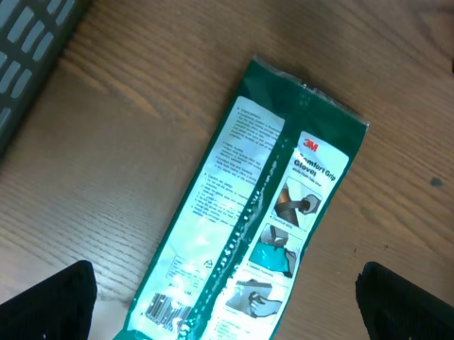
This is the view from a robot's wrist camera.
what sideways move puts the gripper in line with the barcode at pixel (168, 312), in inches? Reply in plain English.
Measured sideways from the fingers, the position of the barcode at pixel (168, 312) is 2.0 in left.
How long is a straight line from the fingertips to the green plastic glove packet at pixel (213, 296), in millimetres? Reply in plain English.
The Euclidean distance from the gripper fingertips to the green plastic glove packet at pixel (213, 296) is 203 mm.
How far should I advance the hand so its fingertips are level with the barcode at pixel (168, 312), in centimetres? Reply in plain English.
Along where the gripper points, the separation between its tips and the barcode at pixel (168, 312) is 12.4 cm.
